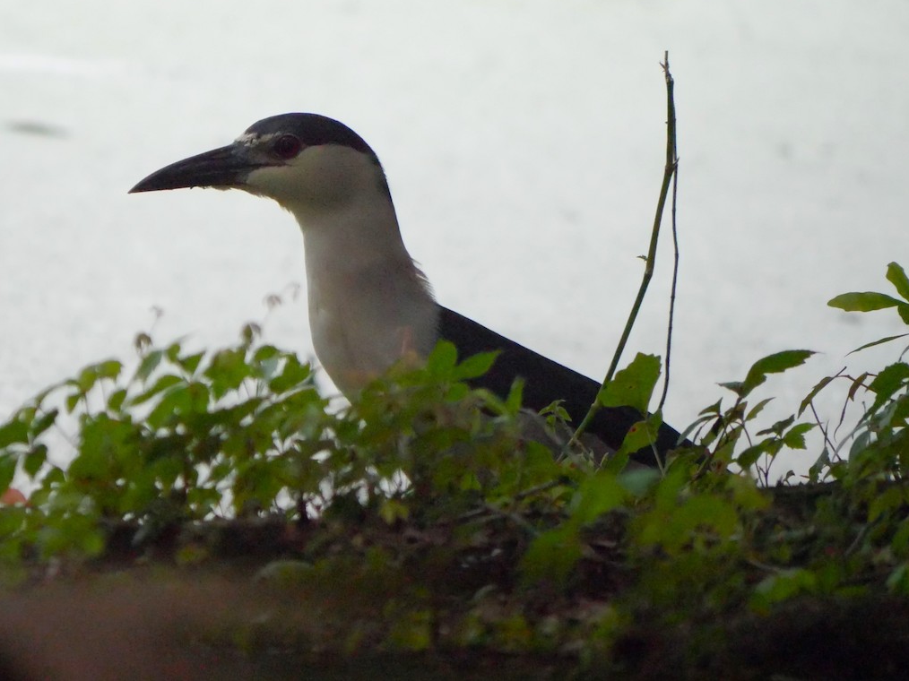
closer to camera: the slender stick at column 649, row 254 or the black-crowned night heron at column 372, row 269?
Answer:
The slender stick is closer.
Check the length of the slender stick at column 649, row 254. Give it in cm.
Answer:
Somewhere around 21.0 centimeters.
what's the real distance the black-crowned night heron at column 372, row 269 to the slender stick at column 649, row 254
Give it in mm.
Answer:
Around 316 millimeters, point to point.
